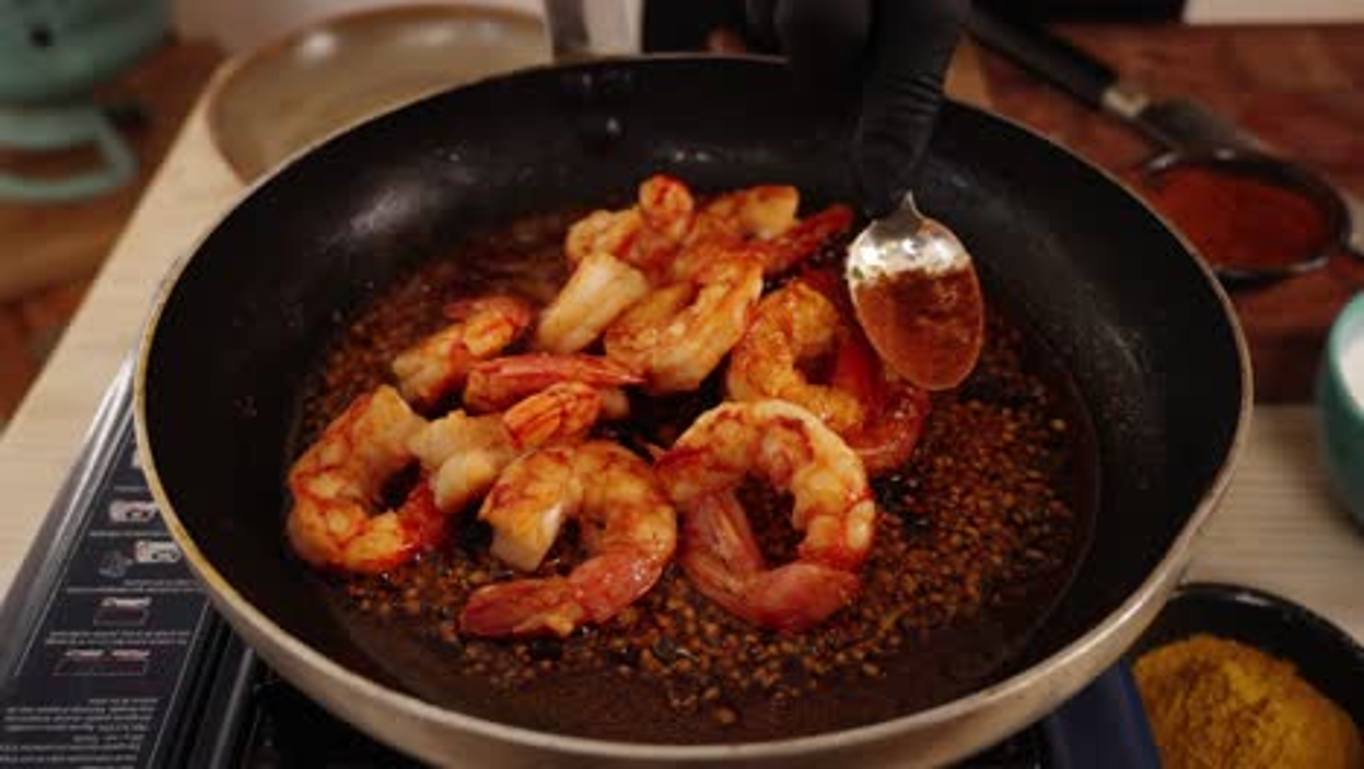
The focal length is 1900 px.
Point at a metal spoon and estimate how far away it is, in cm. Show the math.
Location: (916, 298)
Endpoints: (887, 217), (951, 385)
Span in the image = sqrt((951 - 887)^2 + (385 - 217)^2) = 180 px
Actual span ≈ 4.8 cm
Distance from the camera = focal length * actual span / span in the image = 1900 * 4.8 / 180 = 50.7 cm
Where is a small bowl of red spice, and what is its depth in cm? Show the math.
Location: (1245, 211)
Endpoints: (1141, 179), (1342, 240)
Span in the image = sqrt((1342 - 1141)^2 + (240 - 179)^2) = 210 px
Actual span ≈ 6.5 cm
Distance from the camera = focal length * actual span / span in the image = 1900 * 6.5 / 210 = 58.8 cm
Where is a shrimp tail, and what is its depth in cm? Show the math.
Location: (552, 415)
Endpoints: (508, 429), (598, 397)
Span in the image = sqrt((598 - 508)^2 + (429 - 397)^2) = 96 px
Actual span ≈ 2.3 cm
Distance from the camera = focal length * actual span / span in the image = 1900 * 2.3 / 96 = 45.5 cm
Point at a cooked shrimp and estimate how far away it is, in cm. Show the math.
Location: (730, 528)
Endpoints: (715, 409), (823, 618)
Span in the image = sqrt((823 - 715)^2 + (618 - 409)^2) = 235 px
Actual span ≈ 5.5 cm
Distance from the camera = focal length * actual span / span in the image = 1900 * 5.5 / 235 = 44.5 cm
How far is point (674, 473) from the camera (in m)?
0.460
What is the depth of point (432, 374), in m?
0.493
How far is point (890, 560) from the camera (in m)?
0.461
